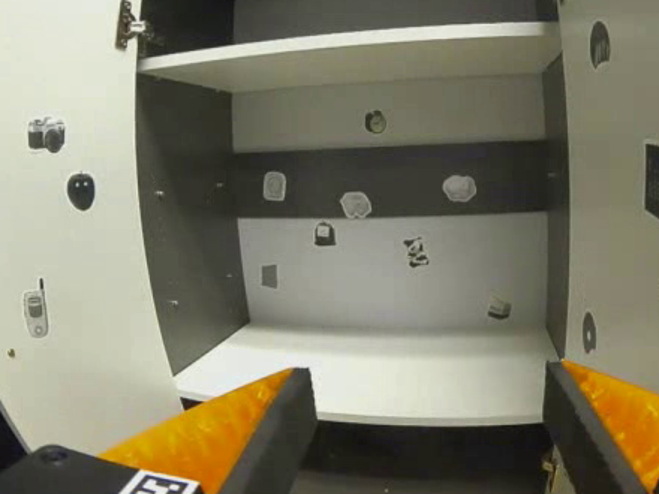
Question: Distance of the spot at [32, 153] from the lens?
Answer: 34.8 cm.

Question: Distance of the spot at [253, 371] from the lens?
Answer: 62.6 cm.

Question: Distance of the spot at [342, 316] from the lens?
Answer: 77.6 cm.

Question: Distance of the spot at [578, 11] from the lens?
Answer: 28.3 cm.

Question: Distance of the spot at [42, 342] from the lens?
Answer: 36.6 cm.

